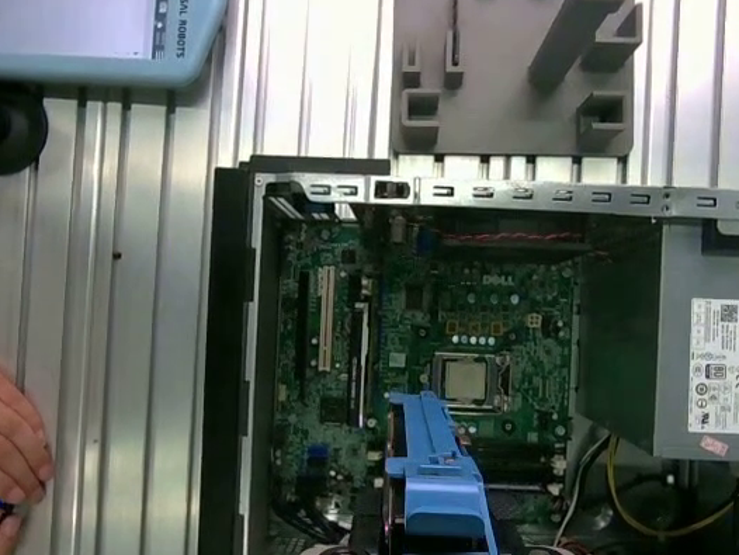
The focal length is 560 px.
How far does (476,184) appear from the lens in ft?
1.018

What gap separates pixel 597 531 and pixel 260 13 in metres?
0.537

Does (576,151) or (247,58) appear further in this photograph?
(247,58)

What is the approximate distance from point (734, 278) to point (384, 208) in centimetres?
21.1

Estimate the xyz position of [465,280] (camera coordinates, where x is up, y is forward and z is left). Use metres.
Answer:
(-0.003, 0.463, -0.081)

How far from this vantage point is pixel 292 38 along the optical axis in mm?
506

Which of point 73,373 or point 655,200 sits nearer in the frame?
point 655,200

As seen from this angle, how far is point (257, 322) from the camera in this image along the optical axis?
1.052 ft

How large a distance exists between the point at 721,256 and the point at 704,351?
57 millimetres

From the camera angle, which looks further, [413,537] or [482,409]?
[482,409]

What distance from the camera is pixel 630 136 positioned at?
474 mm

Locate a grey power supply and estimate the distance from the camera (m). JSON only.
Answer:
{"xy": [715, 343], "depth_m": 0.310}

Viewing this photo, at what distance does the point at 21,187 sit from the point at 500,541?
0.534 m

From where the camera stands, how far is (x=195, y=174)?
504 mm

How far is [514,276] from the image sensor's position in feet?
1.513

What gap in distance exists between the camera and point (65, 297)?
50.5 centimetres

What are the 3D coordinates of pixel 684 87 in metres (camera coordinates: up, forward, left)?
(0.166, 0.479, -0.276)

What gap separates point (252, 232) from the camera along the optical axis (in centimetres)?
32.1
